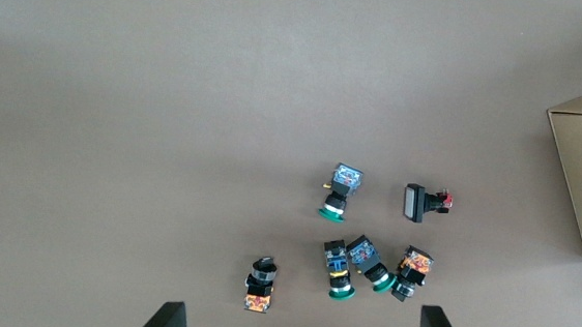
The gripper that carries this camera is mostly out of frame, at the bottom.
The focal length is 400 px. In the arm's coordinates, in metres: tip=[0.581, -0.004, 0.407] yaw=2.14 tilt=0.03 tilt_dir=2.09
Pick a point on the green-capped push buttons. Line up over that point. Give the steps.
Green-capped push buttons: at (352, 249)
Going straight down, the gripper lands at: (314, 176)
Gap right in the image ≈ 0.053 m
Gap up in the image ≈ -0.101 m
Image right, in the arm's axes = (cos(yaw), sin(yaw)) = (cos(2.14), sin(2.14)) = (-0.539, 0.842)
Image up, in the arm's axes = (-sin(yaw), cos(yaw)) = (-0.842, -0.539)
Move = gap right × image right + gap up × image up = 0.053 × (-0.539, 0.842) + (-0.101) × (-0.842, -0.539) = (0.056, 0.099) m
Target = tip + move = (0.581, -0.004) + (0.056, 0.099) = (0.637, 0.095) m
Length of the move = √(0.056² + 0.099²) = 0.114 m
Lined up already (within 0.02 m)? 0.114 ≥ 0.02, so no
